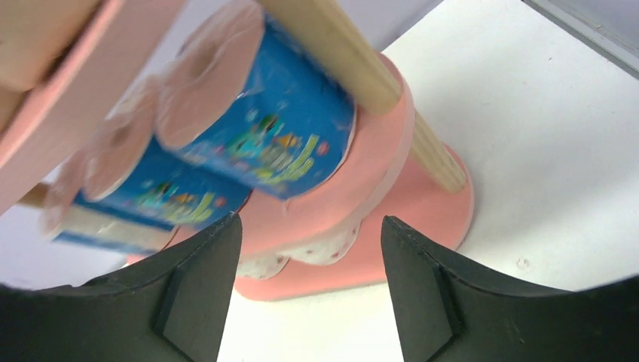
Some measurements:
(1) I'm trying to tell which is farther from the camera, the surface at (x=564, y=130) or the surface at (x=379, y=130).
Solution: The surface at (x=564, y=130)
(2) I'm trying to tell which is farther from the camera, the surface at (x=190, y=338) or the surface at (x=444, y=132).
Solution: The surface at (x=444, y=132)
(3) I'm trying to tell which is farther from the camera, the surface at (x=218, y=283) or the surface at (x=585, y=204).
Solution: The surface at (x=585, y=204)
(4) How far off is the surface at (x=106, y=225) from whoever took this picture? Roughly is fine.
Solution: 305 mm
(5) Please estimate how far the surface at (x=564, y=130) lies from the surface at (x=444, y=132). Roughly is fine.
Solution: 125 mm
